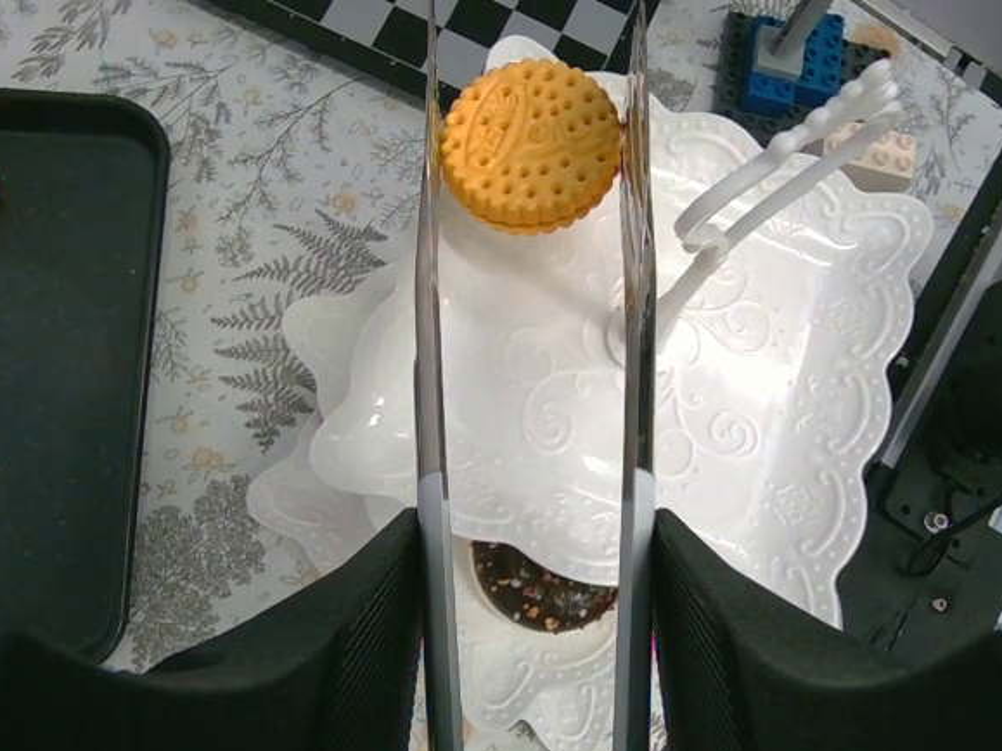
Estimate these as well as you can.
[request] The white stand near (786, 398) stays put; if you carried the orange sandwich biscuit there, would you move it right or left across the image?
[reply] Right.
[request] The orange sandwich biscuit doesn't move. Which direction in the frame, up or down, does the white stand near (786, 398) have to travel to reach it?
[reply] Up.
[request] With the gripper camera view in mind, would the orange sandwich biscuit be narrower than 3 centimetres?
[reply] Nope.
